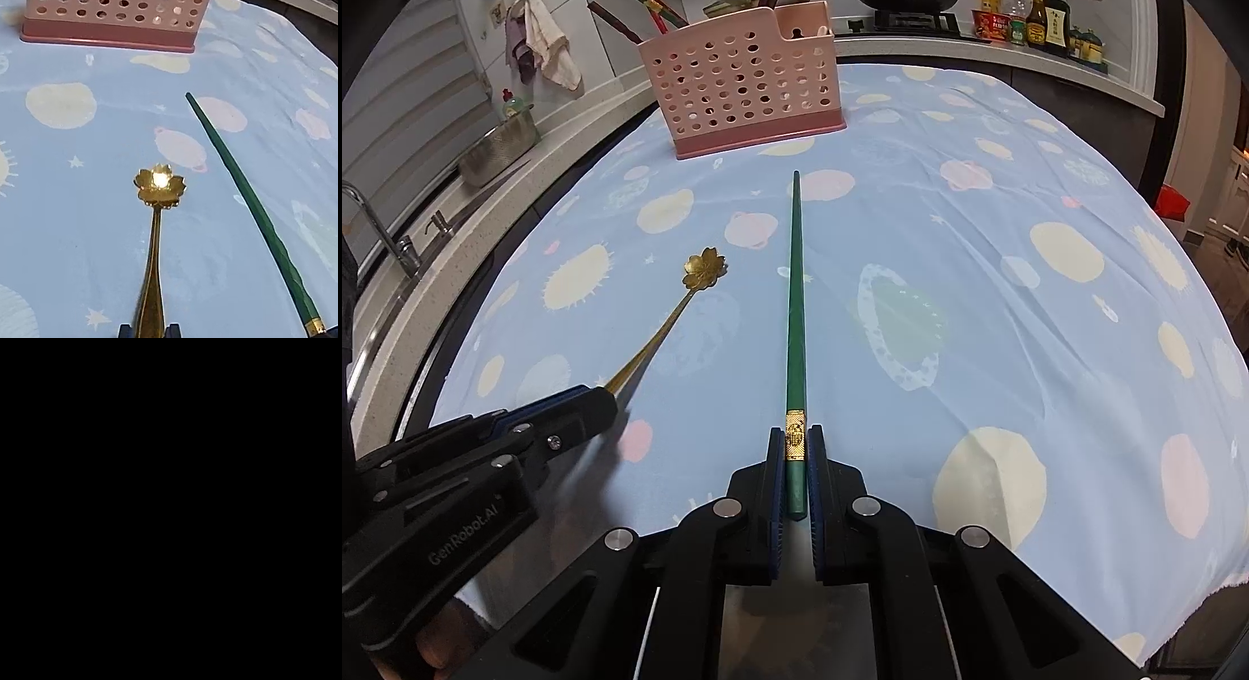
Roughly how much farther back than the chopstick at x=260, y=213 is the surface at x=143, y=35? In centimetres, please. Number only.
13.4
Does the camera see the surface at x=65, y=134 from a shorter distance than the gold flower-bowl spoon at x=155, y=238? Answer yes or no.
no
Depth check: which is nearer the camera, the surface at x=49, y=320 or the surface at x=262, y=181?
surface at x=49, y=320
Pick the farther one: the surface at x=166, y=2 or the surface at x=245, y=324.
surface at x=166, y=2
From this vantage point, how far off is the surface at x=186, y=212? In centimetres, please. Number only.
18.7
